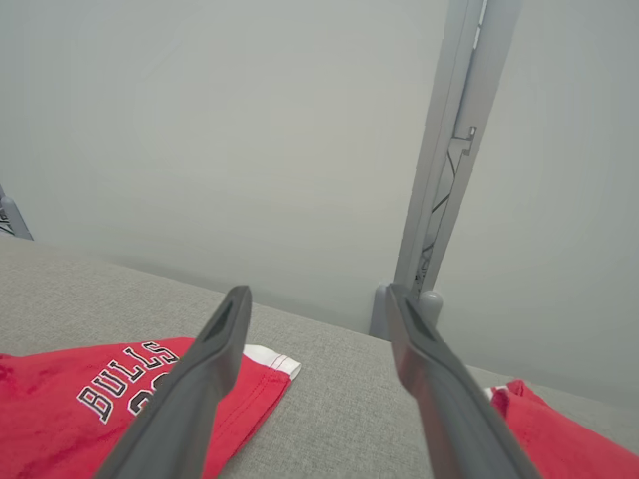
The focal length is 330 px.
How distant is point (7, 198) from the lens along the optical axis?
2.500ft

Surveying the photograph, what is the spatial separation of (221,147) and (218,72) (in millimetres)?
114

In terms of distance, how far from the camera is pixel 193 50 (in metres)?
0.530

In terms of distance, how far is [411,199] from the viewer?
51.5 cm

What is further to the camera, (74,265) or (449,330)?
(449,330)

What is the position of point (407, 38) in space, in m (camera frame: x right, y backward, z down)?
(0.109, -0.434, -0.251)

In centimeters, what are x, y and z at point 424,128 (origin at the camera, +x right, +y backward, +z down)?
(14.3, -47.0, -15.1)

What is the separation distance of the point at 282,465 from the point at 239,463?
0.027m

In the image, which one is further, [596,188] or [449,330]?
[449,330]

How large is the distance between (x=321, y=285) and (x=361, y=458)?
1.450ft

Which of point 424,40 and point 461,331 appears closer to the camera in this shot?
point 424,40

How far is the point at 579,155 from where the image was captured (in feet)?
1.395

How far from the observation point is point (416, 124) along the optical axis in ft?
1.543

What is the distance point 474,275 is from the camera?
54.0 centimetres

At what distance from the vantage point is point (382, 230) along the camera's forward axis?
1.805ft

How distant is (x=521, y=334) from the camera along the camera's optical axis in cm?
55.6

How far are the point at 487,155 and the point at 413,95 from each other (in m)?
0.129

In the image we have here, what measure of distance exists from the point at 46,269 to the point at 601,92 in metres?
0.662

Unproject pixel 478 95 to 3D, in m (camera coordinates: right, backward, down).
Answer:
(0.202, -0.437, -0.182)

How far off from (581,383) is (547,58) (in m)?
0.520

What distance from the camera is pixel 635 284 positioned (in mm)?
460
